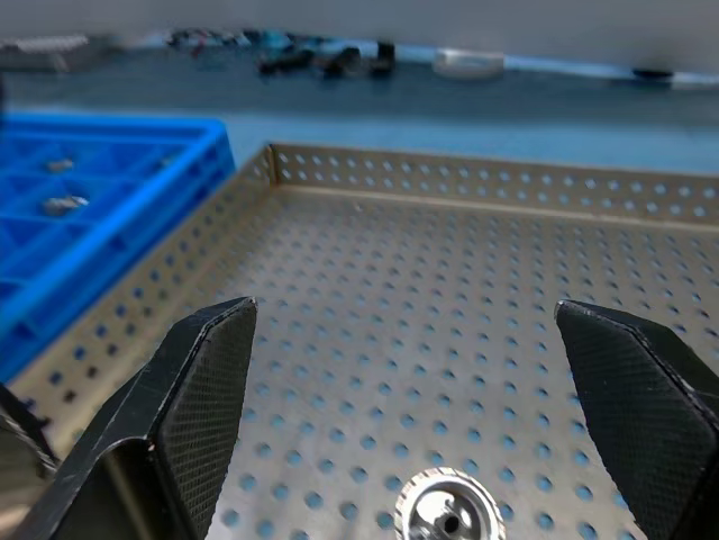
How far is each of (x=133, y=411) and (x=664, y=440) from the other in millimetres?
78

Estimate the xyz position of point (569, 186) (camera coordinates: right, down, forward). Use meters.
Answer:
(0.162, -0.066, 0.331)

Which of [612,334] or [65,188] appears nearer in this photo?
[612,334]

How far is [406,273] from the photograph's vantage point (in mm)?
294

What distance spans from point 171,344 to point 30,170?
0.405 metres

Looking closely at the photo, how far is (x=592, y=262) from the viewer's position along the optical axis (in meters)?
0.292

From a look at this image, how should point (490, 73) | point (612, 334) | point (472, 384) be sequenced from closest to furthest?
point (612, 334), point (472, 384), point (490, 73)

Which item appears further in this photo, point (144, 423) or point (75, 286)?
point (75, 286)

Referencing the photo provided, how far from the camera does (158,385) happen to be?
0.213ft

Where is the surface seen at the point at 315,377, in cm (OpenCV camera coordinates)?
(-2.0, 5.4, 23.3)

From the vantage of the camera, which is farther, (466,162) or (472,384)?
(466,162)

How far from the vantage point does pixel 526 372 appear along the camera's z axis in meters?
0.227

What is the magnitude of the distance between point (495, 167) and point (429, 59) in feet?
1.372

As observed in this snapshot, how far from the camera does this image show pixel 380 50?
0.680m

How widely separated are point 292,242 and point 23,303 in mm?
169

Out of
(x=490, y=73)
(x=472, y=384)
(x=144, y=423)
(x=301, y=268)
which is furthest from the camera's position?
(x=490, y=73)

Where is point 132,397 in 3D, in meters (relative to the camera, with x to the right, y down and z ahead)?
(-0.032, 0.018, 0.063)

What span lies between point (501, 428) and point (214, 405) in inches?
6.55

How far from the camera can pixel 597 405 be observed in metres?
0.087

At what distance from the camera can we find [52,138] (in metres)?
0.401

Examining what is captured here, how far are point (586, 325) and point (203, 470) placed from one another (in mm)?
77

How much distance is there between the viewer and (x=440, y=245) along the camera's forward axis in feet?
1.037

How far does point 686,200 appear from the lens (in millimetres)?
314
